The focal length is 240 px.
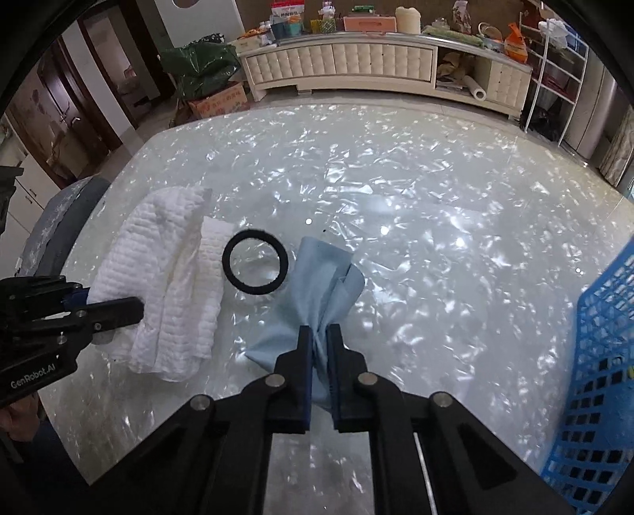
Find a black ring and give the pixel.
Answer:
[254, 262]

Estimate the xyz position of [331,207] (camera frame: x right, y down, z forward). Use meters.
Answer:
(0.010, -0.048, 0.185)

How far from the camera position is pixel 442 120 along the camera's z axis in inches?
9.06

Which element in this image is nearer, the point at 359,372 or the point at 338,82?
the point at 359,372

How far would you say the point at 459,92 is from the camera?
90.1 cm

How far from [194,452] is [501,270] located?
0.193 metres

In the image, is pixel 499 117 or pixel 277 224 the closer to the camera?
pixel 277 224

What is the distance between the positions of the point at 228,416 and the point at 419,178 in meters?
0.211

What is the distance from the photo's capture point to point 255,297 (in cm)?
15.8

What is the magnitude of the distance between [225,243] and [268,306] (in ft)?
0.170

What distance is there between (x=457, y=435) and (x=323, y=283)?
0.090 meters

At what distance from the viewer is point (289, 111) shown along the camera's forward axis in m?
0.280

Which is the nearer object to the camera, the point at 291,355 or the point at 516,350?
the point at 291,355

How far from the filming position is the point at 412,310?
138mm

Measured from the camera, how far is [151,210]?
0.340 feet

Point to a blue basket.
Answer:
[594, 356]

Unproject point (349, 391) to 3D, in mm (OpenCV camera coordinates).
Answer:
(10, 39, 71)

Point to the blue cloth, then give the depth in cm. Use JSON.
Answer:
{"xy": [317, 292], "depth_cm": 11.7}

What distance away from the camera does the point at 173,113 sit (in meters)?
1.666

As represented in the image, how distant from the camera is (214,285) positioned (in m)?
0.139
